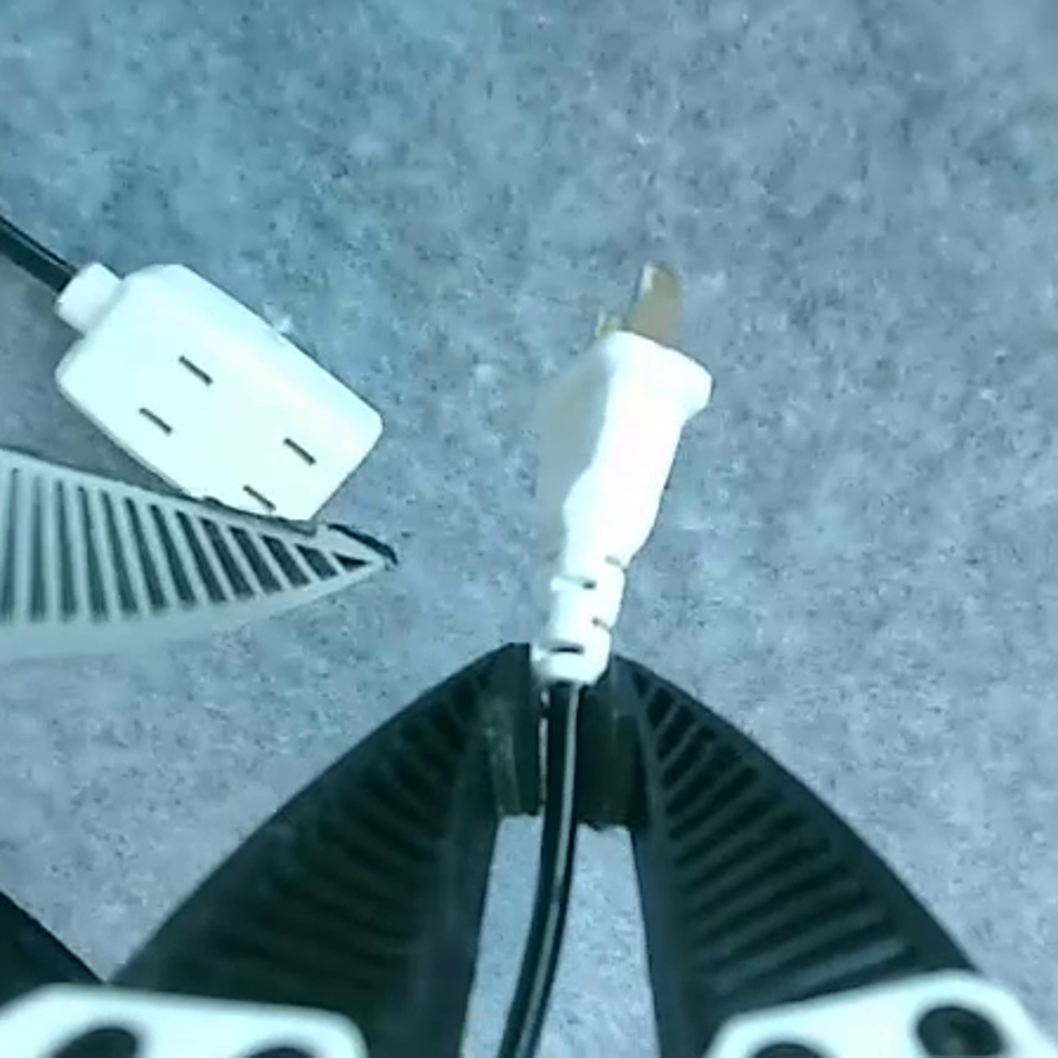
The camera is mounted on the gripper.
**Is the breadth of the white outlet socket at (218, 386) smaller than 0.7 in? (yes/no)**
no

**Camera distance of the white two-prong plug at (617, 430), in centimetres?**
Around 12.3 cm.

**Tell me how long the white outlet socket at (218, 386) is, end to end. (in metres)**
I make the white outlet socket at (218, 386) about 0.058 m.

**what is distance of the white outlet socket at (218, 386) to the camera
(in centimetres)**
Looks like 18.6 cm.

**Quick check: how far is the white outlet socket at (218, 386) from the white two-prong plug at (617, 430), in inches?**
Around 3.8 in, point to point.

